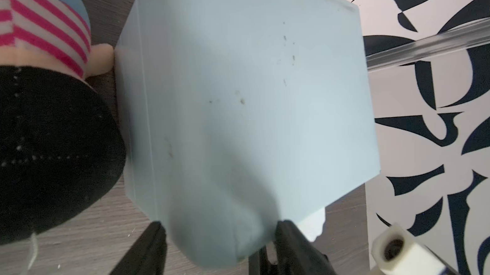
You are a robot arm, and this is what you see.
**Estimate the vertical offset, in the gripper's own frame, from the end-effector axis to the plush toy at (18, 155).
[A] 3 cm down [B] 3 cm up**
B

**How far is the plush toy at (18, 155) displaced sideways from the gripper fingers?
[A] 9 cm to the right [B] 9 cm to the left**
B

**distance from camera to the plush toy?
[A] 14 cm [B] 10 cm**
B

